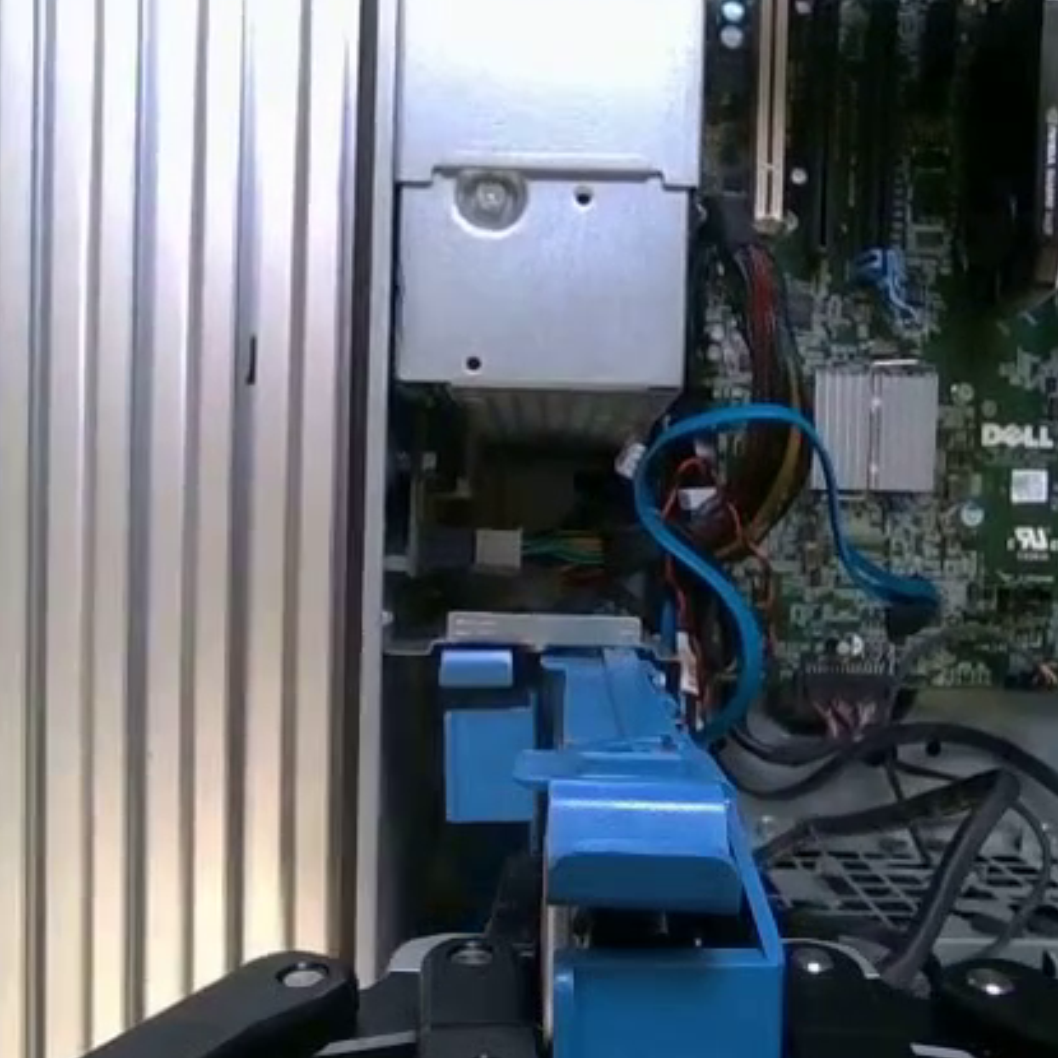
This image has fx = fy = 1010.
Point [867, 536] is 16 mm above the table.
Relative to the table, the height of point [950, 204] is 19 mm.
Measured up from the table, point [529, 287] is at 161 mm.
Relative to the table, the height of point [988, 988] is 271 mm.
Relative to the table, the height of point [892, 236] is 19 mm.
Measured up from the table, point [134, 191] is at 0 mm.
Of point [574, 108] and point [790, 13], point [574, 108] is higher.
